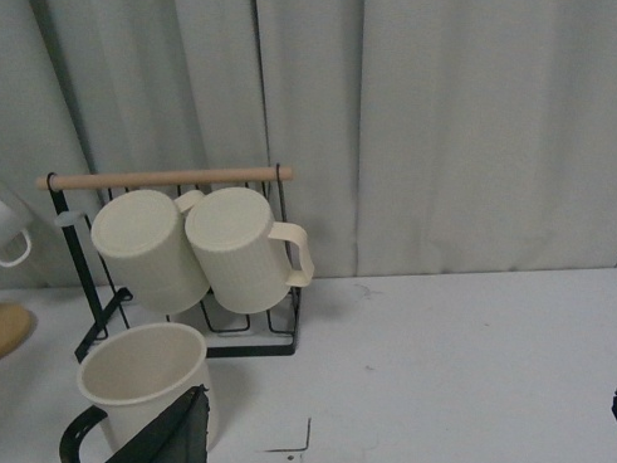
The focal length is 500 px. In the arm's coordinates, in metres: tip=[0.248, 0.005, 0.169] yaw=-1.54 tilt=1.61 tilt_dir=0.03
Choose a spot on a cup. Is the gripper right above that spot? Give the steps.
Cup: pixel (234, 233)
Spot straight below the gripper: below the image
Error right in the image ≈ -0.110 m
Error up in the image ≈ 0.309 m
Image right, in the arm's axes = (cos(yaw), sin(yaw)) = (cos(-1.54), sin(-1.54)) = (0.031, -1.000)
Image up, in the arm's axes = (-sin(yaw), cos(yaw)) = (1.000, 0.031)
Move = error right × image right + error up × image up = -0.110 × (0.031, -1.000) + 0.309 × (1.000, 0.031) = (0.306, 0.120) m
Goal = tip + move = (0.248, 0.005) + (0.306, 0.120) = (0.554, 0.125) m
Distance to move = √(0.306² + 0.120²) = 0.329 m
Lined up (within 0.02 m)? 0.329 ≥ 0.02, so no
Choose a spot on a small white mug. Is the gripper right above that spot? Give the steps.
Small white mug: pixel (137, 232)
Spot straight below the gripper: below the image
Error right in the image ≈ -0.191 m
Error up in the image ≈ 0.309 m
Image right, in the arm's axes = (cos(yaw), sin(yaw)) = (cos(-1.54), sin(-1.54)) = (0.031, -1.000)
Image up, in the arm's axes = (-sin(yaw), cos(yaw)) = (1.000, 0.031)
Move = error right × image right + error up × image up = -0.191 × (0.031, -1.000) + 0.309 × (1.000, 0.031) = (0.303, 0.201) m
Goal = tip + move = (0.248, 0.005) + (0.303, 0.201) = (0.551, 0.206) m
Distance to move = √(0.303² + 0.201²) = 0.364 m
Lined up (within 0.02 m)? 0.364 ≥ 0.02, so no
